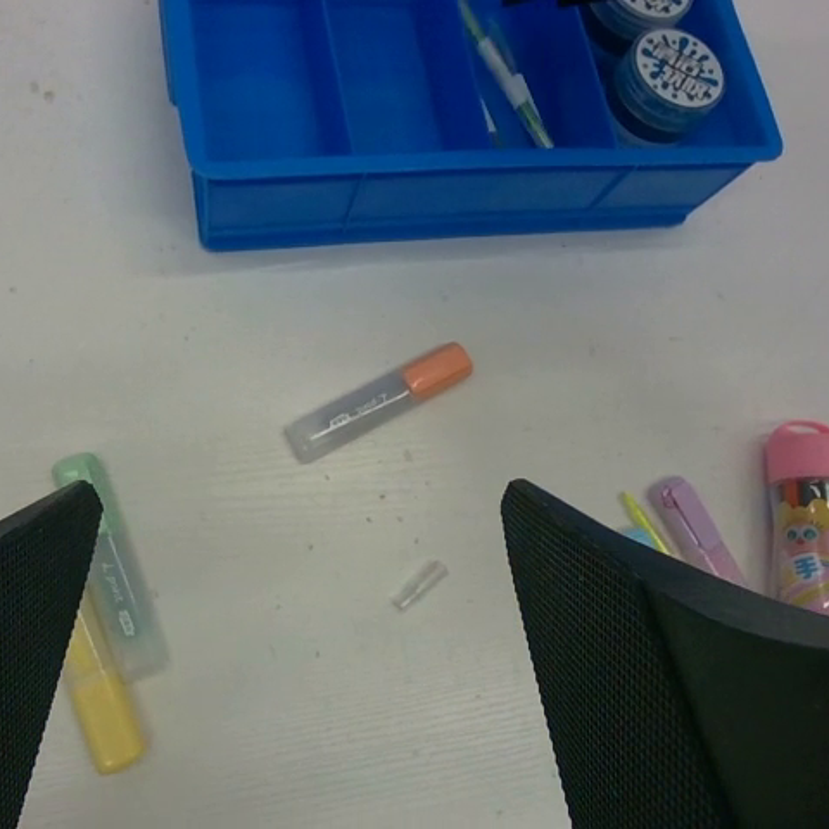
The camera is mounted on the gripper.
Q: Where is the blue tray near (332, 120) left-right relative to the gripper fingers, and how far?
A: Right: 0.5 inches
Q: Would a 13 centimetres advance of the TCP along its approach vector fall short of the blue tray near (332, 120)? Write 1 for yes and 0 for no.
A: 1
